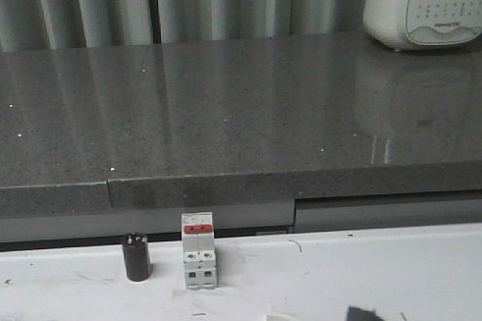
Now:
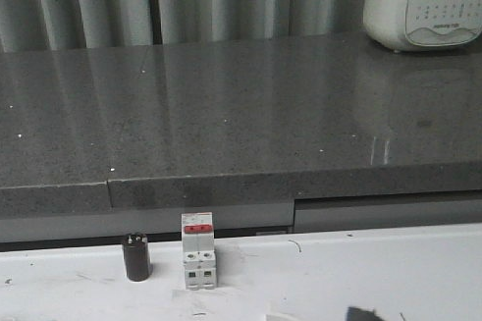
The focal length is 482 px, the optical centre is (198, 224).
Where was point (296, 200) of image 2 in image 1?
[297, 200]
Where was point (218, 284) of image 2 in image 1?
[218, 284]
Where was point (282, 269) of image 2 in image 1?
[282, 269]
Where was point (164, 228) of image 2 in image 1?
[164, 228]
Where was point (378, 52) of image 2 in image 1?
[378, 51]
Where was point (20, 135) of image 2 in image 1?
[19, 135]
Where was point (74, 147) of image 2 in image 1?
[73, 147]
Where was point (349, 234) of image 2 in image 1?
[350, 233]
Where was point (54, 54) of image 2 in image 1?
[54, 53]
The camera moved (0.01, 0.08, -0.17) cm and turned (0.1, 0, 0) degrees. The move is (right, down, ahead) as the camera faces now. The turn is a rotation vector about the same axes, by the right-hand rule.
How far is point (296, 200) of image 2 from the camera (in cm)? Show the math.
Same point in image 1: (297, 200)
Lens distortion: small
Corrected for the turn = (297, 200) rotated by (-0.1, 0, 0) degrees = (297, 201)
Parallax in x = 297 - 296 = 1 px, too small to triangulate
Estimated depth ~ 60.7 cm
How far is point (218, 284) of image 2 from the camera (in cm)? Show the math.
Same point in image 1: (218, 284)
Lens distortion: small
Corrected for the turn = (218, 284) rotated by (-0.1, 0, 0) degrees = (218, 285)
Parallax in y = 285 - 284 = 1 px, too small to triangulate
Estimated depth ~ 55.1 cm
